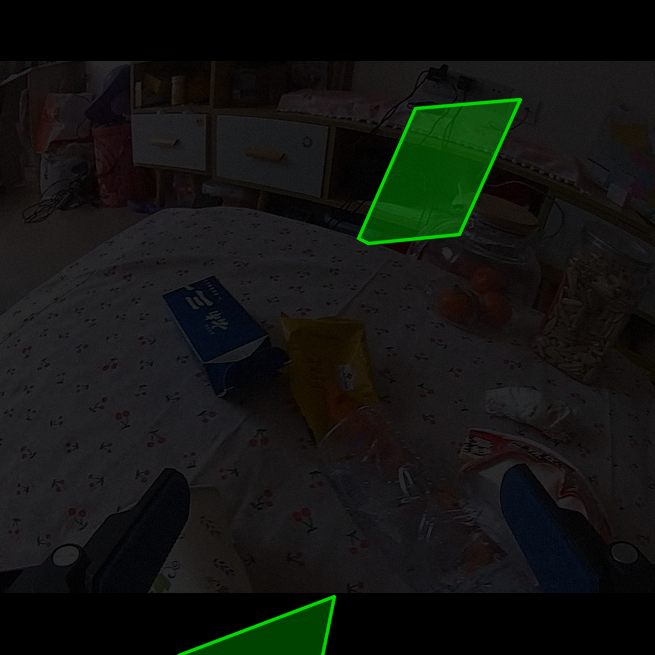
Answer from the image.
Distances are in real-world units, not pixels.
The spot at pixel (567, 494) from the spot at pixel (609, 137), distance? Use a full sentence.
As the crow flies, the spot at pixel (567, 494) to the spot at pixel (609, 137) is 106.5 centimetres.
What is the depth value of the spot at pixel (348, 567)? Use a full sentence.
From the viewpoint of this photo, the spot at pixel (348, 567) is 20.1 centimetres away.
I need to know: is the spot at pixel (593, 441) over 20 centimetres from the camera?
Yes.
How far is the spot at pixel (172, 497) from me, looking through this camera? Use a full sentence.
In this image, the depth of the spot at pixel (172, 497) is roughly 9.2 centimetres.
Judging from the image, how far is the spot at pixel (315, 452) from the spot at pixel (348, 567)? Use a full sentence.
The estimated distance from the spot at pixel (348, 567) to the spot at pixel (315, 452) is 8.7 centimetres.
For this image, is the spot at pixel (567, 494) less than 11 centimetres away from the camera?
No.
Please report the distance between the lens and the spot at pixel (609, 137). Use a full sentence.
The spot at pixel (609, 137) appears at a camera distance of 77.4 centimetres.
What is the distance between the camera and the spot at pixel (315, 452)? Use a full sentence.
Looking through the camera, the spot at pixel (315, 452) is about 26.7 centimetres away.
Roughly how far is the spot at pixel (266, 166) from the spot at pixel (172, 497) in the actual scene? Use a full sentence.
From the spot at pixel (266, 166) to the spot at pixel (172, 497) it is 106.2 centimetres.
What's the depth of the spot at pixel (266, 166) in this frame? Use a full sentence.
The z-distance from the camera to the spot at pixel (266, 166) is 102.4 centimetres.
